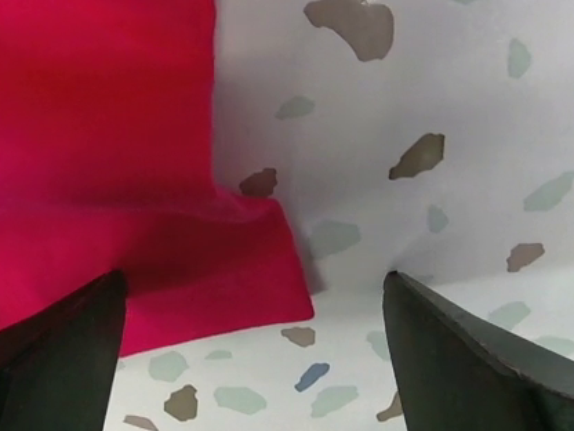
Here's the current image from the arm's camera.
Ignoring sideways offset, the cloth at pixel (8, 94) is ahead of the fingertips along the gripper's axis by 13 millimeters.
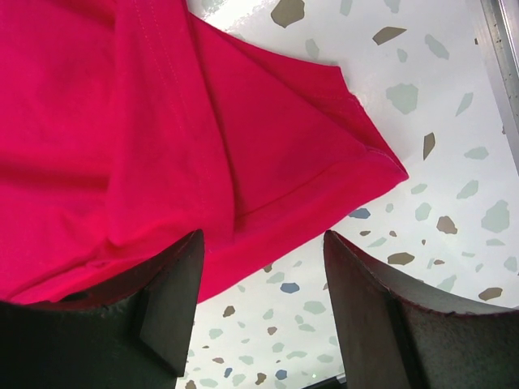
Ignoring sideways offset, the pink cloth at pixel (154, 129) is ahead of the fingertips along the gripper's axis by 79 millimeters.
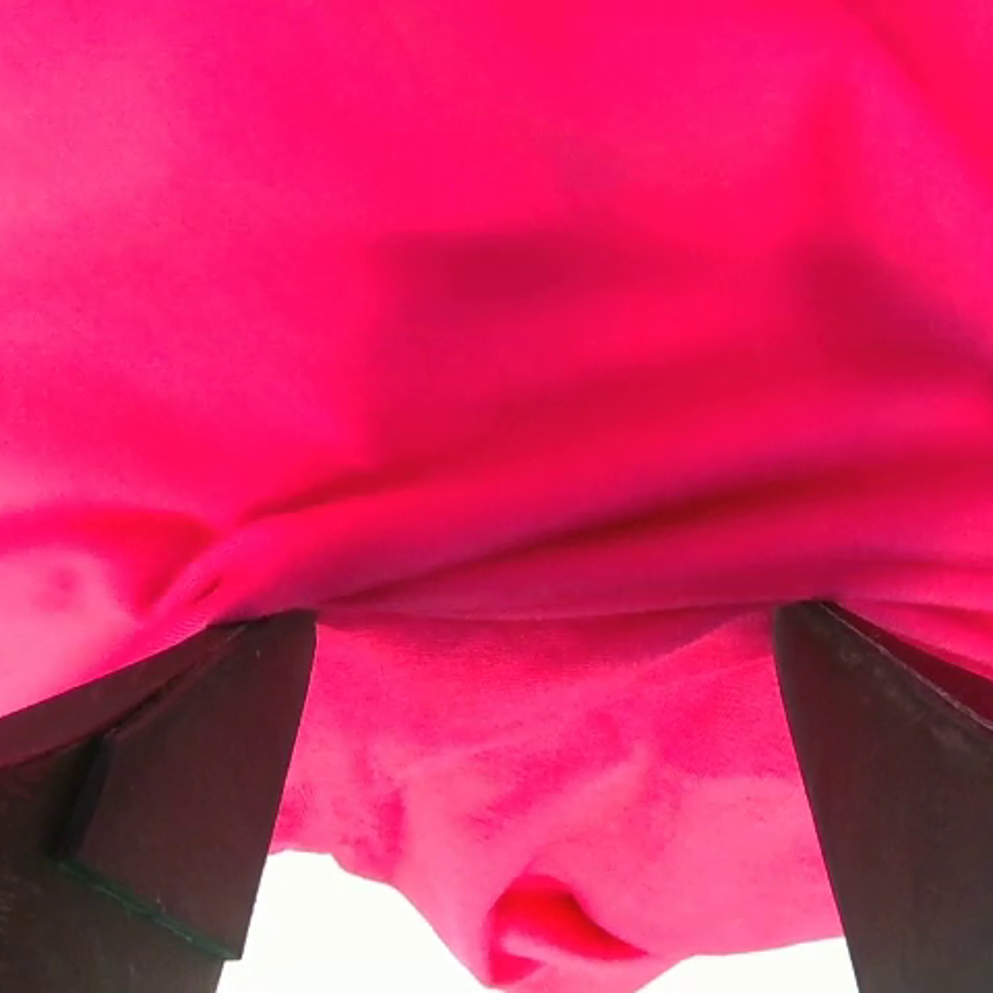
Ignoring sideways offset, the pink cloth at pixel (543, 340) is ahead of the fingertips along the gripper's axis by 17 millimeters.
